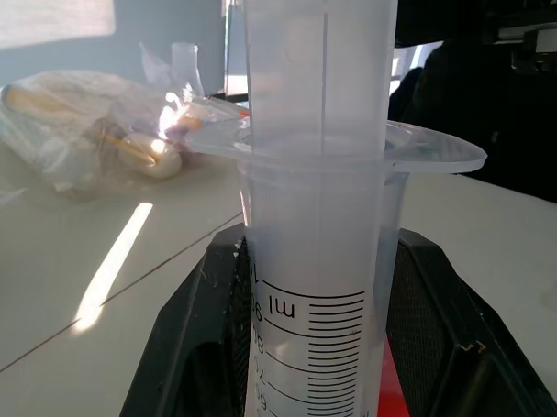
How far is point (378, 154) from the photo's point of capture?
71 mm

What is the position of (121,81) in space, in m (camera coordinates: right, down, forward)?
(-0.244, -0.199, 0.560)

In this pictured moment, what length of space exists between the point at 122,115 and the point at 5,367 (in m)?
0.334

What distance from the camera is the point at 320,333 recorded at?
8.0 cm

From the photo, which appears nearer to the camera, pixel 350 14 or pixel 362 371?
pixel 350 14

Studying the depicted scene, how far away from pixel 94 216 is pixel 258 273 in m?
0.373

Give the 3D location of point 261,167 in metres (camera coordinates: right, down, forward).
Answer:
(-0.003, -0.008, 0.072)

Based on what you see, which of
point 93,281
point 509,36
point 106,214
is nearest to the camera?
point 509,36

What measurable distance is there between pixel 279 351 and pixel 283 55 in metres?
0.066

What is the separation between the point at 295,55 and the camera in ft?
0.216

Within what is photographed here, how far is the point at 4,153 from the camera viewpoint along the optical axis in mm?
491

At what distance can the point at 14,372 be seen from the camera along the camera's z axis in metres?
0.241

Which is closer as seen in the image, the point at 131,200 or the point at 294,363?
the point at 294,363

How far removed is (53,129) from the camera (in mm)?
443

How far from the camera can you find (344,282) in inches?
2.99

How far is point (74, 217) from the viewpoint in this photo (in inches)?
15.47

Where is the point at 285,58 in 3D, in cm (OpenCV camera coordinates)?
(0.1, -2.8, 6.6)

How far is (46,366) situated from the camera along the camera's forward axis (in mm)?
247

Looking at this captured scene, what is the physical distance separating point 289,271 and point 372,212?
21 mm

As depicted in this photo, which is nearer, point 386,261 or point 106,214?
point 386,261

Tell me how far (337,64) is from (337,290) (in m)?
0.045

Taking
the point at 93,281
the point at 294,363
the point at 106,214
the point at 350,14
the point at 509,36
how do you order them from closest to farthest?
the point at 350,14 < the point at 294,363 < the point at 509,36 < the point at 93,281 < the point at 106,214

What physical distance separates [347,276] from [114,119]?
1.562 ft
